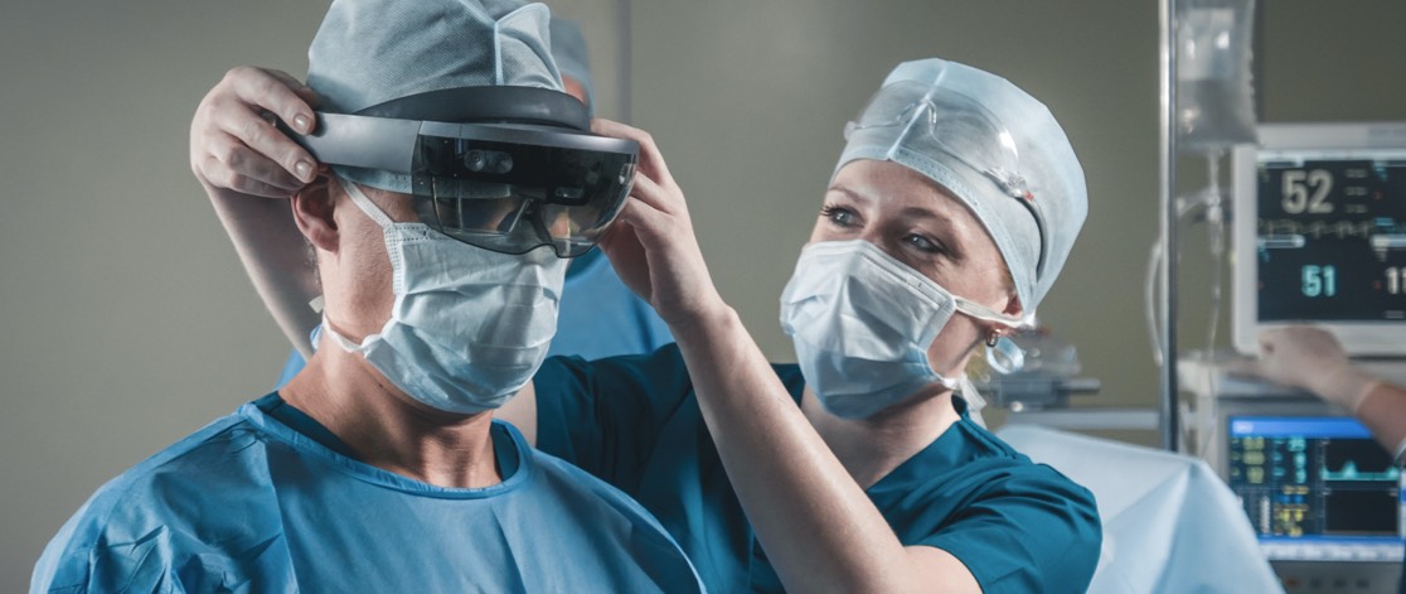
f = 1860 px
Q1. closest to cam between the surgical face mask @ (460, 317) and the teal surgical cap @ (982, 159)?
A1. The surgical face mask is closer to the camera.

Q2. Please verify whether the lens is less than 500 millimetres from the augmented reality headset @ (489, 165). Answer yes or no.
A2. No.

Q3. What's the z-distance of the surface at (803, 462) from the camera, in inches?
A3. That's 43.8 inches.

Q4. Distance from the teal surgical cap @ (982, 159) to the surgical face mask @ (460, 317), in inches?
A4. Best guess: 18.4 inches.

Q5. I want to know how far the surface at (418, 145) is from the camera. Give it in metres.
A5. I'd say 0.987 metres.

